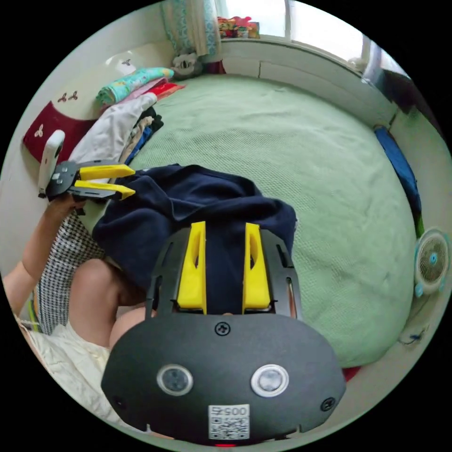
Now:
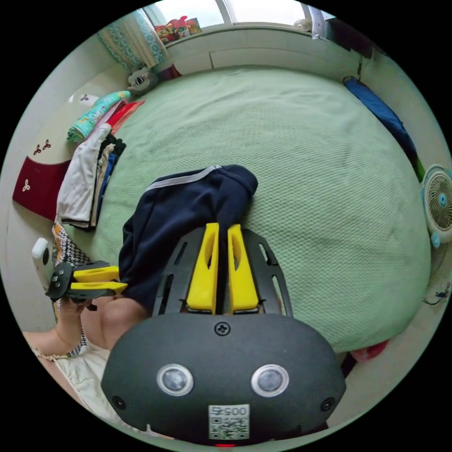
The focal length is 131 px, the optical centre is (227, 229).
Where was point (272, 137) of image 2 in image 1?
[319, 173]
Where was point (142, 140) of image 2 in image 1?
[184, 125]
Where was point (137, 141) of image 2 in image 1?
[178, 125]
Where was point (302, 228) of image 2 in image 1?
[332, 261]
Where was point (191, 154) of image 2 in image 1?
[244, 161]
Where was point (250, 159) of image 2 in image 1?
[300, 188]
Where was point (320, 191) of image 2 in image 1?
[347, 233]
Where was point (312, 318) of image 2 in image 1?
[321, 334]
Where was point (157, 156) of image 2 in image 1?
[203, 148]
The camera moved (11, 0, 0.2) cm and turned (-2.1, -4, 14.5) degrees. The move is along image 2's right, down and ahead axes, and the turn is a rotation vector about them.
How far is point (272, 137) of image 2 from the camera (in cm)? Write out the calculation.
Same point in image 1: (319, 173)
Lens distortion: too large to triangulate
Depth by eye ≈ 26.1 cm
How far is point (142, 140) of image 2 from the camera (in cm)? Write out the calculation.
Same point in image 1: (184, 125)
Lens distortion: too large to triangulate
Depth by eye ≈ 39.1 cm
